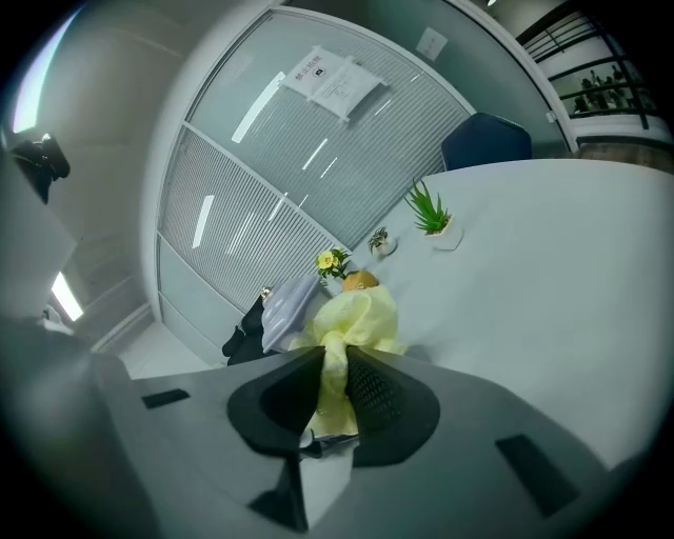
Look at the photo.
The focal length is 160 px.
Give me the range from the camera to the surface at (347, 242).
Options: 57cm | 94cm | 258cm | 156cm
94cm
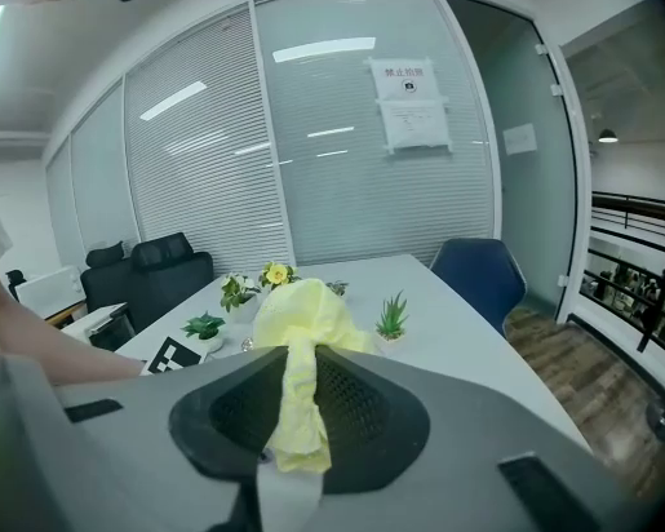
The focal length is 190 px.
Give me the range from the camera to the surface at (226, 208).
Options: 91cm | 178cm
91cm
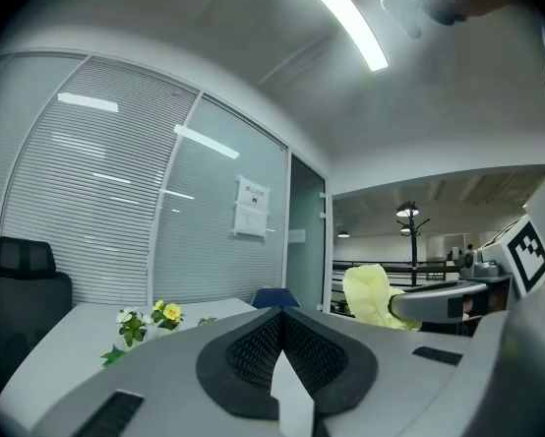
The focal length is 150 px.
Give me the range from the camera to the surface at (321, 261).
Options: 210cm | 521cm | 133cm | 330cm
210cm
